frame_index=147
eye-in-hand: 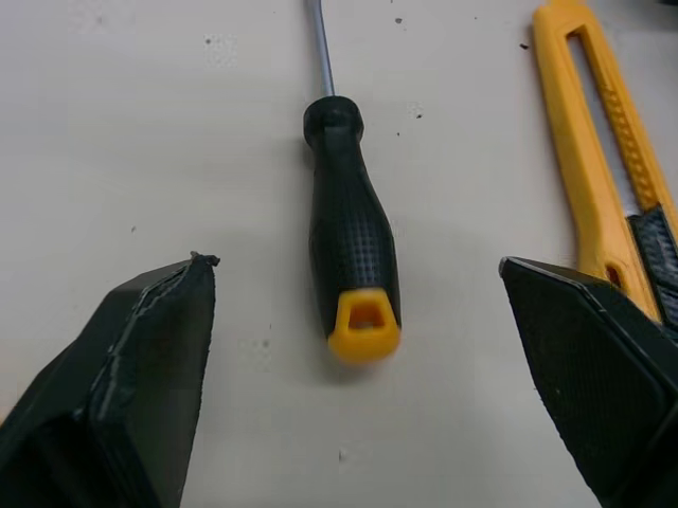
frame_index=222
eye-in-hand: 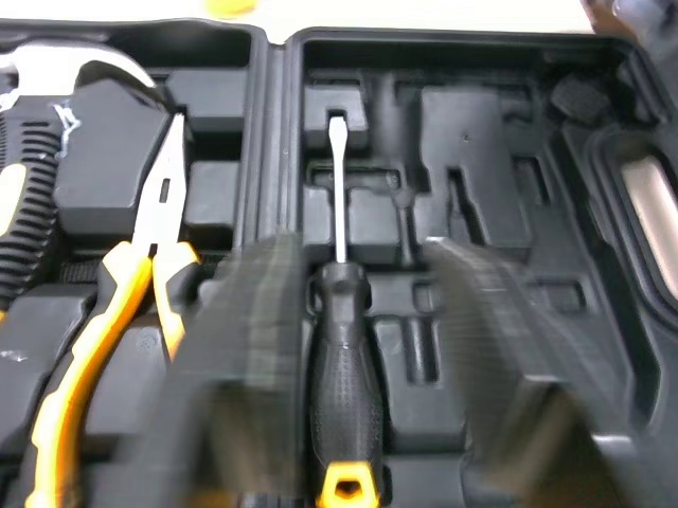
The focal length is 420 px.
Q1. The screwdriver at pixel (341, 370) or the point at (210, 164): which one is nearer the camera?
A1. The screwdriver at pixel (341, 370).

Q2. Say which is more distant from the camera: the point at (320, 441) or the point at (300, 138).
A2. The point at (300, 138).

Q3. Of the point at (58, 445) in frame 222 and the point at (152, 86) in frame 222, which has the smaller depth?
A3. The point at (58, 445) in frame 222.

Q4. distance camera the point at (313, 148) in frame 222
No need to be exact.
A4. Roughly 19 cm.

